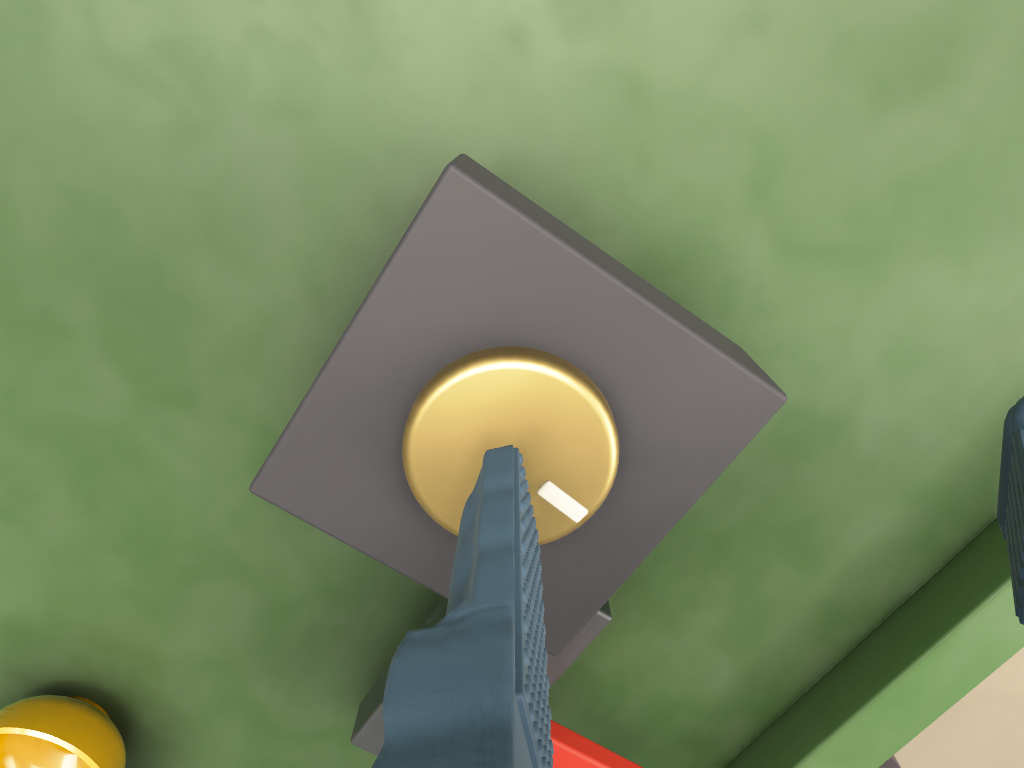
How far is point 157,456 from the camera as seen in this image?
31.4 cm

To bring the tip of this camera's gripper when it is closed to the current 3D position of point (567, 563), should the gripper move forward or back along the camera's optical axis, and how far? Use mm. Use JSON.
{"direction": "forward", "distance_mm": 45}

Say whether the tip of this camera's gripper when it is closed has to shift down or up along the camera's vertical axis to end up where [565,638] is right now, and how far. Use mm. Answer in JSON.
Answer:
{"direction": "down", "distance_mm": 62}

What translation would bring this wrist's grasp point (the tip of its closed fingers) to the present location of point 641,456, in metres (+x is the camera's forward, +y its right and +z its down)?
(0.029, 0.037, -0.009)

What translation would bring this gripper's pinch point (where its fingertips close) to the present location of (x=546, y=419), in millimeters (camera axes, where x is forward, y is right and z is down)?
(13, 5, -22)

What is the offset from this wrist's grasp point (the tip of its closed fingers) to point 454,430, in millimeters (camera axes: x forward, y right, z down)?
(14, -24, -18)

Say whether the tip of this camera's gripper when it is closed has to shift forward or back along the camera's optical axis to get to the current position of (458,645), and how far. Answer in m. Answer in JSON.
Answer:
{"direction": "back", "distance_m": 0.080}

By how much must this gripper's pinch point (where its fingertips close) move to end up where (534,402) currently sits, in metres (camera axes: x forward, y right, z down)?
(0.011, 0.001, -0.027)

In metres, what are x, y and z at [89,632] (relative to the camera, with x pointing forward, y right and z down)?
(0.352, -0.215, 0.126)

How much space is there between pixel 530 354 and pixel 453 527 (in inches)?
2.53

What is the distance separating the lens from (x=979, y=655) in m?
0.318

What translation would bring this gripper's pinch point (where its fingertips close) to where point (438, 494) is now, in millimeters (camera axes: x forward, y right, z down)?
(23, -29, 3)

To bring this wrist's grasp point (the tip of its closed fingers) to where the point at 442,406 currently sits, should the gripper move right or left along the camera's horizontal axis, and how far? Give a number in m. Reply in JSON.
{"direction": "left", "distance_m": 0.027}

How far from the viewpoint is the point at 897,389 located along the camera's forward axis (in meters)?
0.302

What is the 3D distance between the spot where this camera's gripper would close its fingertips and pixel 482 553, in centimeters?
5.4

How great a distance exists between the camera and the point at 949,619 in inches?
12.48

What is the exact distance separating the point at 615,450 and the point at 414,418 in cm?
6.4

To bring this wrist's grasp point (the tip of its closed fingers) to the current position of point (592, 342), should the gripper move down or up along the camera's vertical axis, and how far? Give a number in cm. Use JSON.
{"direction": "up", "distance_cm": 4.6}

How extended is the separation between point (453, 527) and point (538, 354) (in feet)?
0.213

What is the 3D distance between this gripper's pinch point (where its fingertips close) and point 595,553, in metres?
0.056
